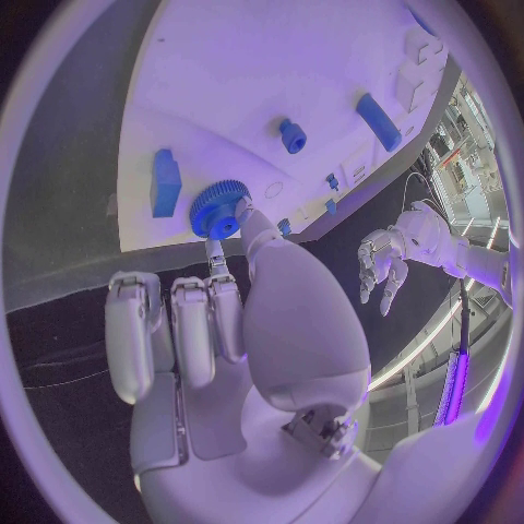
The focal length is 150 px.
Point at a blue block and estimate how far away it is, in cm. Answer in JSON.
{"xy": [165, 181], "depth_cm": 5.8}
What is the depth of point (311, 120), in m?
0.080
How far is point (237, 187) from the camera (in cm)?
11.8
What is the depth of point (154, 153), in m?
0.062
